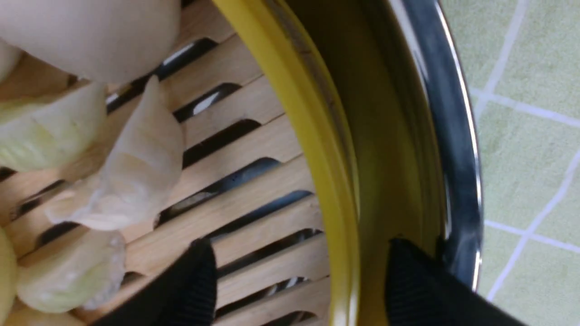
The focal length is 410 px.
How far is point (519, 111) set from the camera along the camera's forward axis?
0.139 meters

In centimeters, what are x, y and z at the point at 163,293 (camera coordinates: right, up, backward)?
(-2.7, -2.6, -8.6)

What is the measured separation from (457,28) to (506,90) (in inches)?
1.05

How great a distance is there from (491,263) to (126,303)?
13.6 centimetres

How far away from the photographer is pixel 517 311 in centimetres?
16.7

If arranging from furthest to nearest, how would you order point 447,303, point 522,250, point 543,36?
1. point 522,250
2. point 543,36
3. point 447,303

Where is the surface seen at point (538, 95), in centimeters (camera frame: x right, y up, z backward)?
(8.2, 2.4, -13.6)

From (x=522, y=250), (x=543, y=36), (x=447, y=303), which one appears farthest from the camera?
(x=522, y=250)

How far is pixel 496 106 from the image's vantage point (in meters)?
0.139

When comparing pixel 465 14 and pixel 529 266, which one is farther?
pixel 529 266

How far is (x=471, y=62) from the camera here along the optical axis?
0.135 metres

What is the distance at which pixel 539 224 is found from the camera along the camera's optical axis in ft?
0.505

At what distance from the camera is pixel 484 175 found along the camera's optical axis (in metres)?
0.148

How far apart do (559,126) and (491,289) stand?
0.069 metres

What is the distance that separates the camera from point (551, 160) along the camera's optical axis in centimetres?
14.3

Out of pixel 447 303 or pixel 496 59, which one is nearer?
pixel 447 303

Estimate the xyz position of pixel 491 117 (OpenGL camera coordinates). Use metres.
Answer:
(0.068, 0.017, -0.140)

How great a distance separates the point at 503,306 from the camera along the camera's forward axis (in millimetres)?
167

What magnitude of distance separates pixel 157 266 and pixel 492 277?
0.131 metres

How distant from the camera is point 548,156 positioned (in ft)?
0.468

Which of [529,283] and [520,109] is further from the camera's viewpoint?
[529,283]

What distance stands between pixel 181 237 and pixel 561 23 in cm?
14.4

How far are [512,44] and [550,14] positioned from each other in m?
0.013
